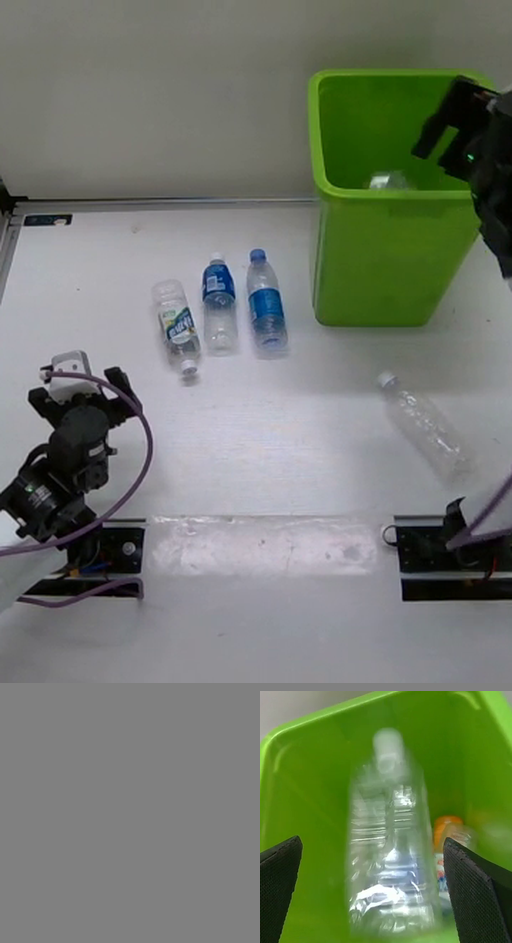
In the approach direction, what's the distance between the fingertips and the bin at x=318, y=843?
122 mm
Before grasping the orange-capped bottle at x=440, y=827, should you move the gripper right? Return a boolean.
true
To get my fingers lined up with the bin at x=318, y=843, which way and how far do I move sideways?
88 mm to the left
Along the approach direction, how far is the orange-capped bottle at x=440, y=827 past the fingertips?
219 mm
